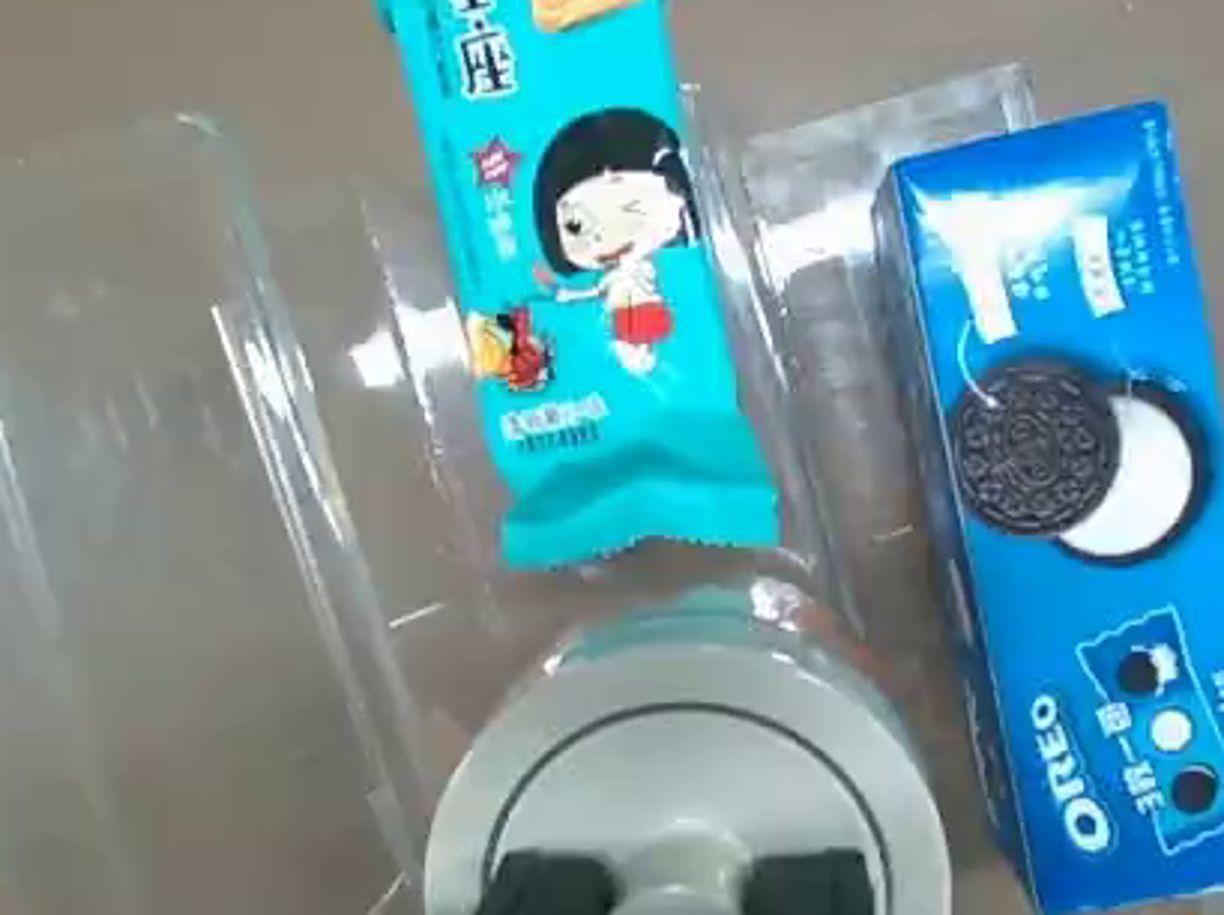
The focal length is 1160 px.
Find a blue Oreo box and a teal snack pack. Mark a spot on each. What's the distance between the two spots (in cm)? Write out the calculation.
Blue Oreo box: at (1036, 252), depth ≈ 24.9 cm
Teal snack pack: at (525, 13), depth ≈ 20.4 cm
Difference in the image plane ≈ 10.6 cm
Depth difference = 24.9 - 20.4 = 4.5 cm
Total distance = √(difference in the image plane² + depth difference²) = √(10.6² + 4.5²) = 11.5 cm
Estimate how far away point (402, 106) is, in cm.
32.3
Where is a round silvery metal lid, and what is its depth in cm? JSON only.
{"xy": [677, 761], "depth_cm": 16.3}
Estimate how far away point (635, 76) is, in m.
0.204
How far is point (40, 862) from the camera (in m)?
0.345
